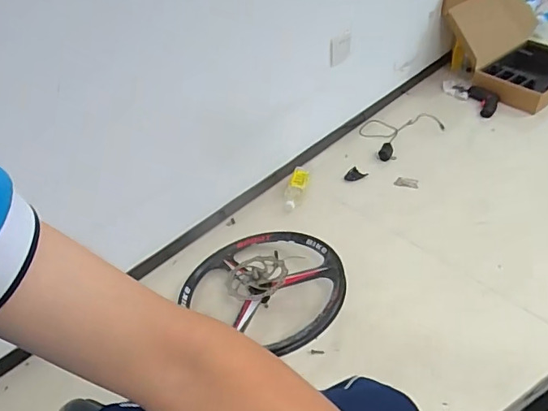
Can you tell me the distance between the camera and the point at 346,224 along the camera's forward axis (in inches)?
54.13

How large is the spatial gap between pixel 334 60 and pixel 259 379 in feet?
4.229

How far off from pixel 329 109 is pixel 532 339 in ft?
2.883

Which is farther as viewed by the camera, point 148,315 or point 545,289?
point 545,289

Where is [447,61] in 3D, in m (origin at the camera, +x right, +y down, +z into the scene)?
(0.739, -0.614, 2.002)

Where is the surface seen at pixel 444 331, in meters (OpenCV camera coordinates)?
(0.415, 0.308, 1.145)

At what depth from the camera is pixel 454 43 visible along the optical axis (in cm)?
188.8

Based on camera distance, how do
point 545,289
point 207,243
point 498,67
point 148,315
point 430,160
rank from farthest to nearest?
point 498,67, point 430,160, point 207,243, point 545,289, point 148,315

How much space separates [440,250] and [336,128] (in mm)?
564

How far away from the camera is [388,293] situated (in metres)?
1.236

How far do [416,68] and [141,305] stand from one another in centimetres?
177.5

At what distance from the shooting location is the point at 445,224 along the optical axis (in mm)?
1354

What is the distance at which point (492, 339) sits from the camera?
1.103 m

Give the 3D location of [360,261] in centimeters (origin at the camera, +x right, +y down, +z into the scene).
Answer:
(24.0, 15.4, 129.6)

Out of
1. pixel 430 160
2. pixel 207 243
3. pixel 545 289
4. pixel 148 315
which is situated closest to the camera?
pixel 148 315

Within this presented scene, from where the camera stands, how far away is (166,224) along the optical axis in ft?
4.317

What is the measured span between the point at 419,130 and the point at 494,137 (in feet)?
0.818

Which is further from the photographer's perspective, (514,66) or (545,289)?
(514,66)

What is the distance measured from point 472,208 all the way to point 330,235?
429 millimetres

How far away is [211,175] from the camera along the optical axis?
1.283 meters

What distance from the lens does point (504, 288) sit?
118.5cm

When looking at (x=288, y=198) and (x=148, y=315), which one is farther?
(x=288, y=198)

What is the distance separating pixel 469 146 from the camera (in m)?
1.602
